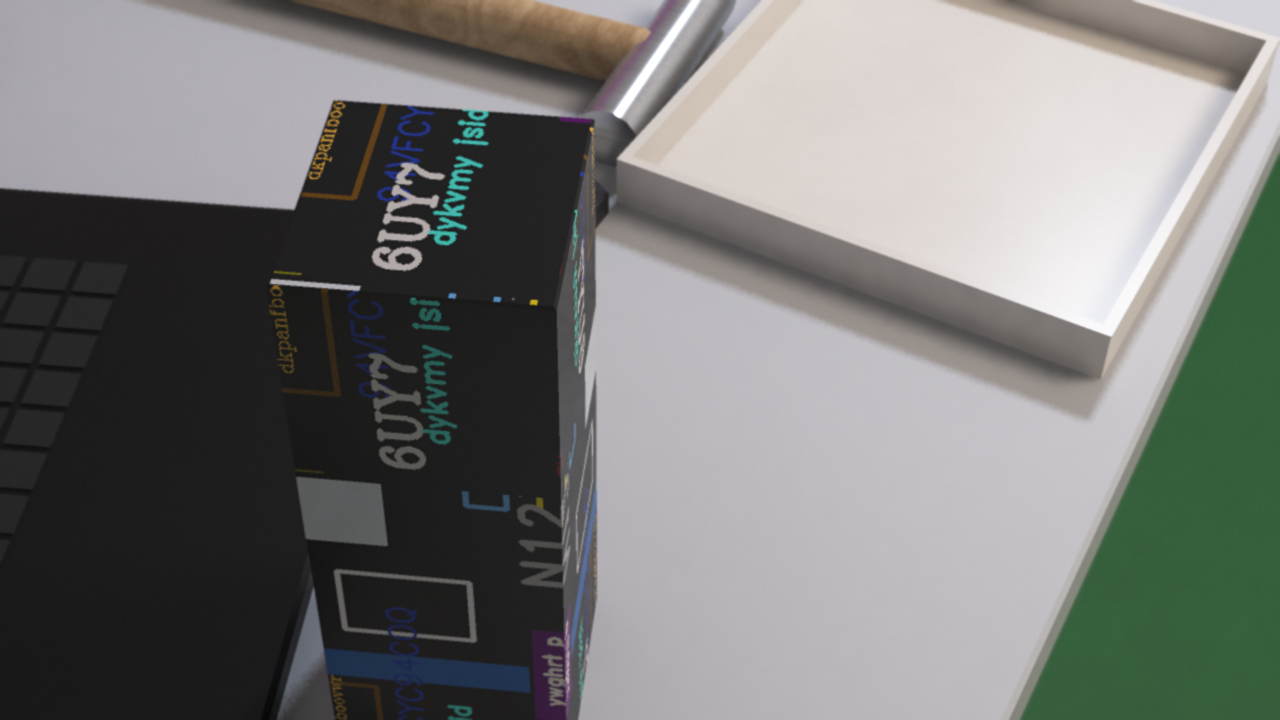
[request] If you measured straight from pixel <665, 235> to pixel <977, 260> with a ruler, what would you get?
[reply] Around 4.7 inches.
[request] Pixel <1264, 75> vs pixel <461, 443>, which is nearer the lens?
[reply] It looks like pixel <461, 443> is nearer.
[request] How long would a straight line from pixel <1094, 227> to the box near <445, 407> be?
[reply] Somewhere around 14.5 inches.
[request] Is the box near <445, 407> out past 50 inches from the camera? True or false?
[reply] False.
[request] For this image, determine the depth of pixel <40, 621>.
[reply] 24.1 inches.
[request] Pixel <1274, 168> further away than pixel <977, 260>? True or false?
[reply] True.
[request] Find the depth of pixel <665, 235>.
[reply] Approximately 30.1 inches.
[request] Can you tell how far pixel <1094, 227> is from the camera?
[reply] 30.2 inches from the camera.
